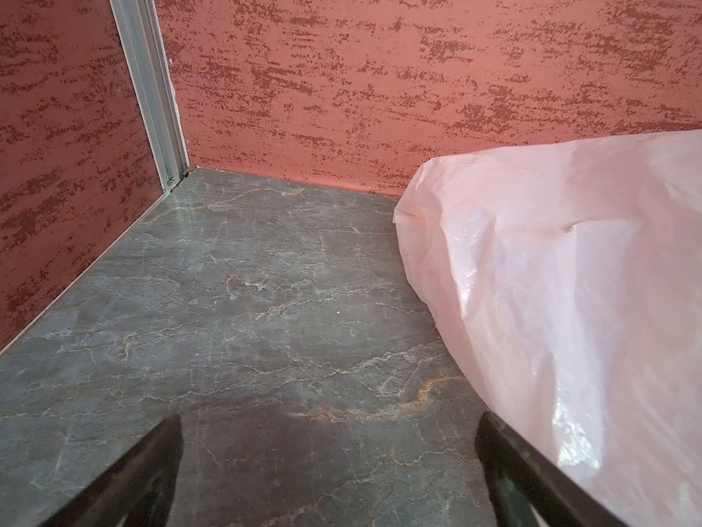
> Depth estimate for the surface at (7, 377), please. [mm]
184
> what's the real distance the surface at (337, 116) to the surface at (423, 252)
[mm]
249
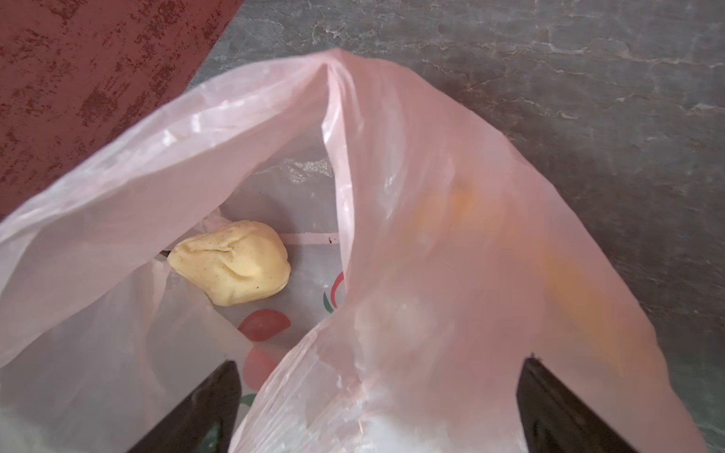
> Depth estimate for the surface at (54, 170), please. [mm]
375
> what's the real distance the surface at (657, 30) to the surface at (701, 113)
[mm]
80
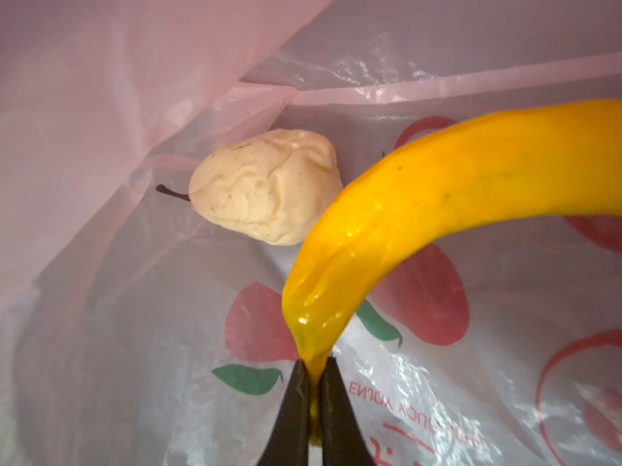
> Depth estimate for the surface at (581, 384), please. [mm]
123
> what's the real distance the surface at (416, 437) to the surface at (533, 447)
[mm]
53
